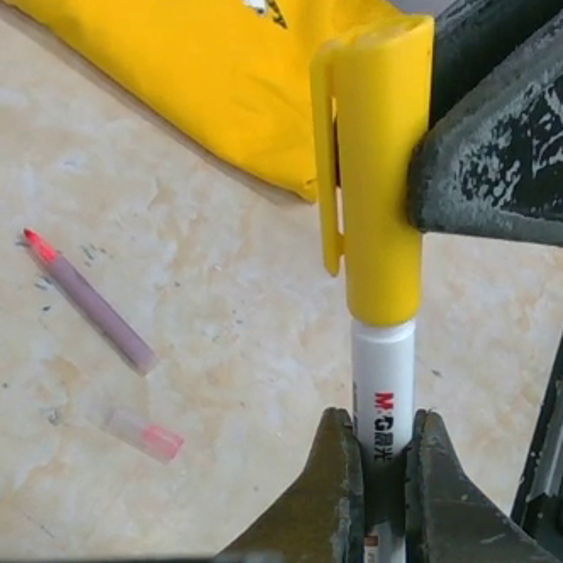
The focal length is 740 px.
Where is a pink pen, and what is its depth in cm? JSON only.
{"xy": [61, 270], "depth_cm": 40.6}
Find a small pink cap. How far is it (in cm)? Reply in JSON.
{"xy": [155, 440], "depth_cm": 39.1}
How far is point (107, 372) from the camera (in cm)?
39.8
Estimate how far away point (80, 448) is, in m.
0.373
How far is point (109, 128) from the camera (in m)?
0.474
